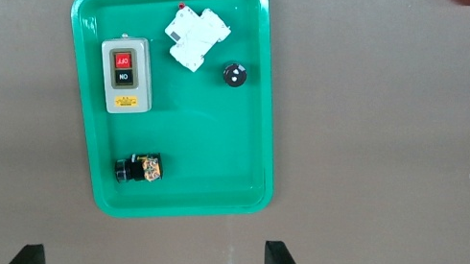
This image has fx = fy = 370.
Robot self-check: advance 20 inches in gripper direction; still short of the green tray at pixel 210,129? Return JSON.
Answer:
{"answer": false}
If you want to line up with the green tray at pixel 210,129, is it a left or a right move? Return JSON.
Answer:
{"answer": "right"}
